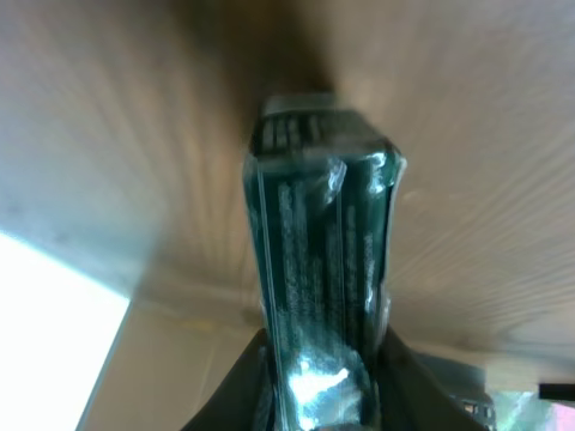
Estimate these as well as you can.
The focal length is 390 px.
### In this picture, how far from the camera is the spot at (11, 31)? Use centimeters. Return JSON.
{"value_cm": 13.3}

### Kindly provide the distance between the spot at (207, 195) and the spot at (421, 319). Use centimeters. Return JSON.
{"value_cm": 23.4}

### I'm trying to tell which is farther from the camera, the spot at (90, 365) or the spot at (422, 76). Return JSON.
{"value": "spot at (90, 365)"}

